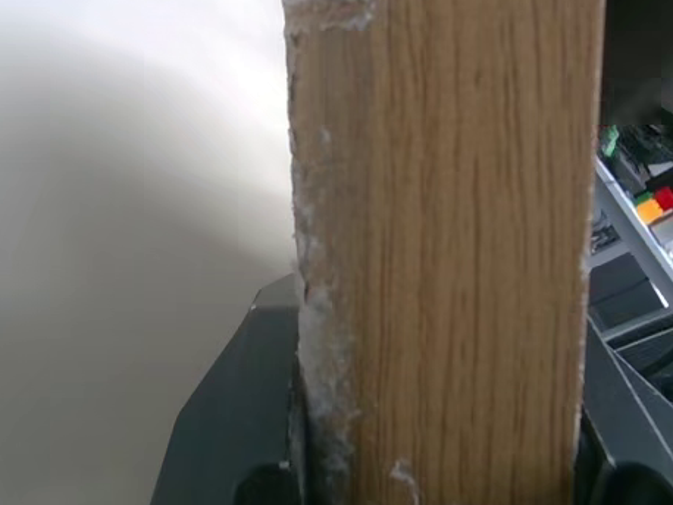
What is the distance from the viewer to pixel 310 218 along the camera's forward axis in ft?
0.199

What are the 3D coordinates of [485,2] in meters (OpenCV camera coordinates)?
(0.015, -0.025, 0.057)

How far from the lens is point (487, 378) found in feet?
0.195

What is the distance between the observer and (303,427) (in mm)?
65

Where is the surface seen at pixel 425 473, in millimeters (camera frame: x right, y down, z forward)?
(9, 23, 60)

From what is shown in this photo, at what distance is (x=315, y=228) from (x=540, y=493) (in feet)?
0.121

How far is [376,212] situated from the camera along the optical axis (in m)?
0.058

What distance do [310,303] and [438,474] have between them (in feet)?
0.073

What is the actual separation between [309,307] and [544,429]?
1.09 inches

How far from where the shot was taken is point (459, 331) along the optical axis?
0.193ft

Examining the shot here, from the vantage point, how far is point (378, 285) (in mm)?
58

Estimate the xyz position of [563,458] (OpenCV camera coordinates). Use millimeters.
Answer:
(24, 22, 61)

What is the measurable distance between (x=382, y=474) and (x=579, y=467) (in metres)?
0.021

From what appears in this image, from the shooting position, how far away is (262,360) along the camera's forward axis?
0.229 ft

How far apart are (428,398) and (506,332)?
10mm

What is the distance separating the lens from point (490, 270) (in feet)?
0.193

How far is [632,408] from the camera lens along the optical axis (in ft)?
0.212
